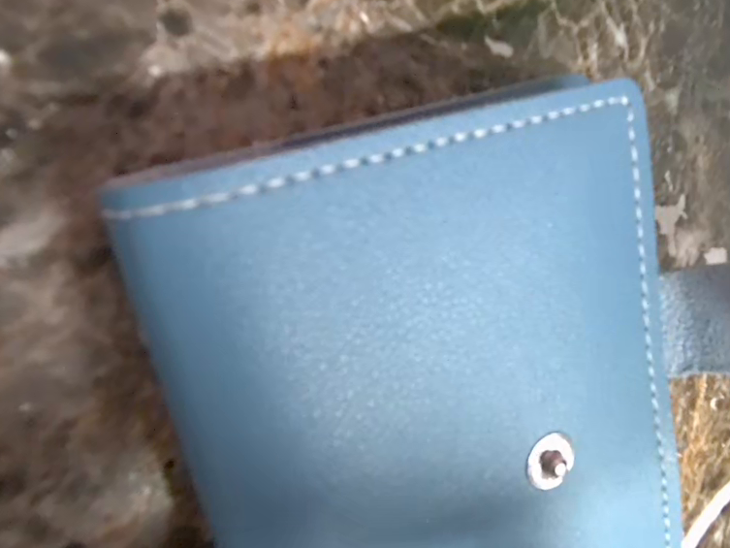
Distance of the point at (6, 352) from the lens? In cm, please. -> 8.2
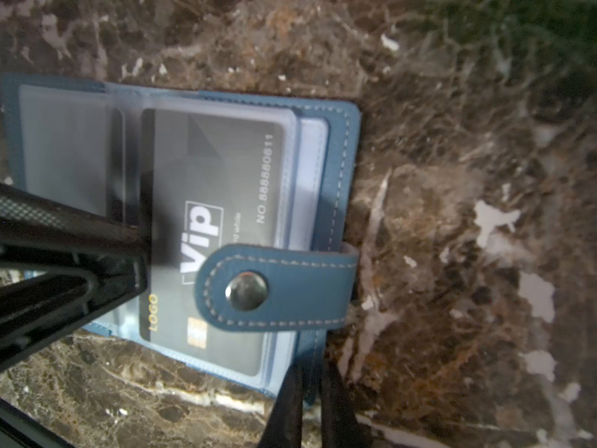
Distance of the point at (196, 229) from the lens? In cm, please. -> 9.3
